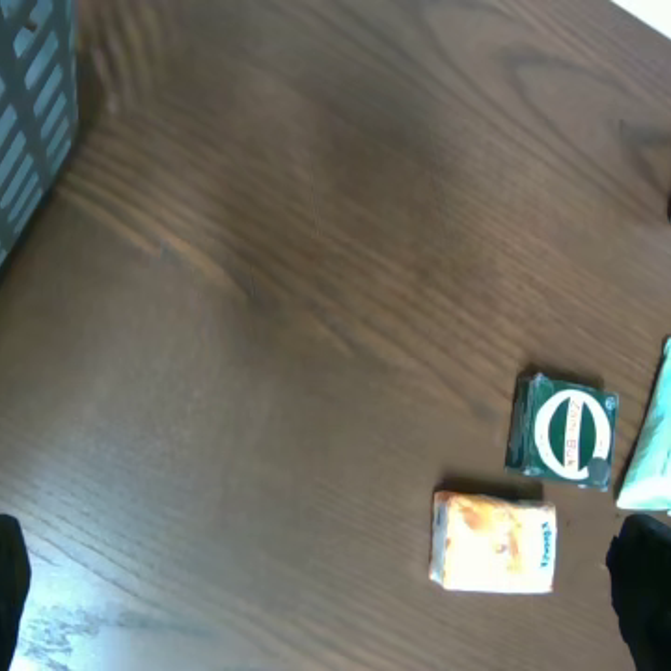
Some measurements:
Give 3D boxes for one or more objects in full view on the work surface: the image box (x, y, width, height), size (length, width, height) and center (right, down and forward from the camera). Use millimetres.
- dark green square packet: [507, 375, 112, 115]; [67, 62, 25]; [143, 62, 398] mm

